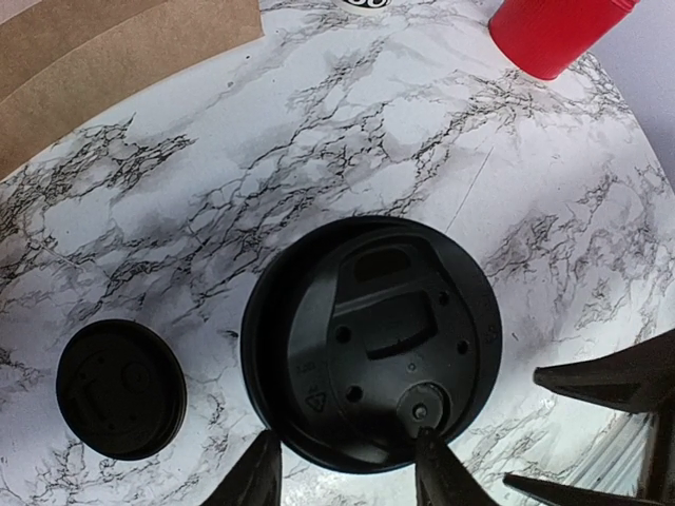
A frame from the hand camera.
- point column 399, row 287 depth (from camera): 0.10 meters
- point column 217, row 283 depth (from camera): 0.21 meters
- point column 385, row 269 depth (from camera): 0.10 meters
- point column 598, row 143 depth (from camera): 0.33 meters
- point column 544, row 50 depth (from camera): 0.29 meters
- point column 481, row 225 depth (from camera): 0.26 meters
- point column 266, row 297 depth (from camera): 0.10 meters
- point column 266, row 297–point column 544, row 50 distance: 0.38 meters
